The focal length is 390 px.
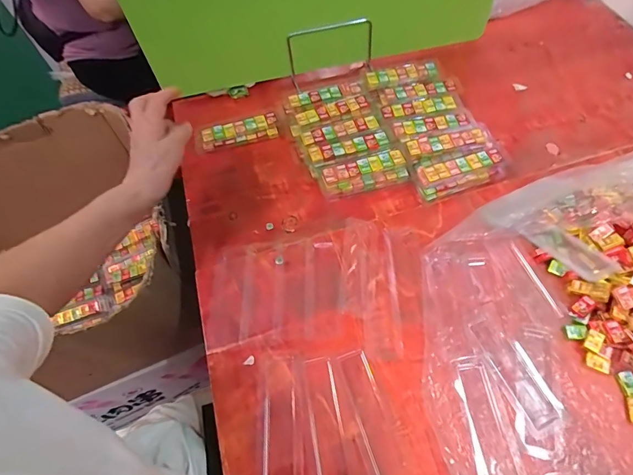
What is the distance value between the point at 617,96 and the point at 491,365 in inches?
22.50

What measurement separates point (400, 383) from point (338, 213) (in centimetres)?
24.1

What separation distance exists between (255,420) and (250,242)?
22.4 centimetres

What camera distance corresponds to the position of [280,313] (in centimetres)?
48.1

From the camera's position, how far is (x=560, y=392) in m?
0.398

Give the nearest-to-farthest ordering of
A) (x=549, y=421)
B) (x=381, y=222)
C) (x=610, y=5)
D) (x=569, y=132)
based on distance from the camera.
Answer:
1. (x=549, y=421)
2. (x=381, y=222)
3. (x=569, y=132)
4. (x=610, y=5)

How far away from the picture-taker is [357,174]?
1.811 feet

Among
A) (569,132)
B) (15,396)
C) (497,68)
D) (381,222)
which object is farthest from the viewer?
(497,68)

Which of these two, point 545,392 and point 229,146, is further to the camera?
point 229,146

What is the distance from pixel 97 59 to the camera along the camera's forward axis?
43.80 inches

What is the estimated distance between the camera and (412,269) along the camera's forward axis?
49.2 cm

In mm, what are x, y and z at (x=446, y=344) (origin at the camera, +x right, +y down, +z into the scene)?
(154, 125, 442)

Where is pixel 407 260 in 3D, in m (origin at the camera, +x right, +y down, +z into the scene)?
(0.120, 0.030, 0.498)

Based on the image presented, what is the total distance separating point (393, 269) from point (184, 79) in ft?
2.353

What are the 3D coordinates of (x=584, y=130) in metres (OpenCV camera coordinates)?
(0.455, -0.181, 0.613)

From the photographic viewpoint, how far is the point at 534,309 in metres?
0.449

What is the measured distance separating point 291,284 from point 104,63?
989 mm

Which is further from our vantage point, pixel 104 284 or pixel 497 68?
pixel 104 284

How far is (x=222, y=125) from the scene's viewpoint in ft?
2.112

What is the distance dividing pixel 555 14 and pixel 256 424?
955 mm

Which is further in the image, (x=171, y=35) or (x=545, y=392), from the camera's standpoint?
(x=171, y=35)

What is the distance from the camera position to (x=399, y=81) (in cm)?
64.3

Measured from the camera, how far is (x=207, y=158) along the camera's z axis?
2.080 feet
